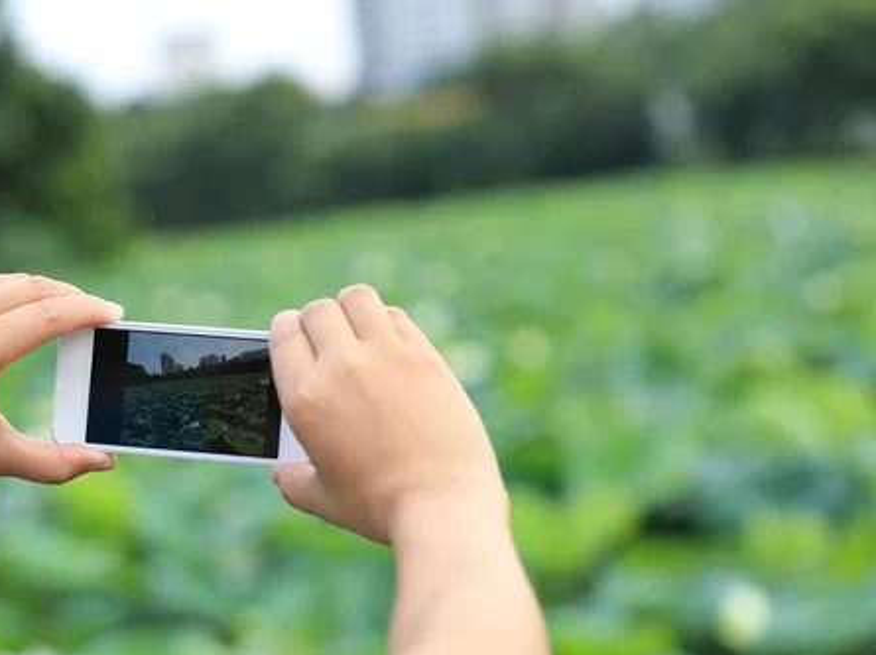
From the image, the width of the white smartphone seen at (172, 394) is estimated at 63 millimetres.
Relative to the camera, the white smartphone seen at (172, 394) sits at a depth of 971 millimetres.
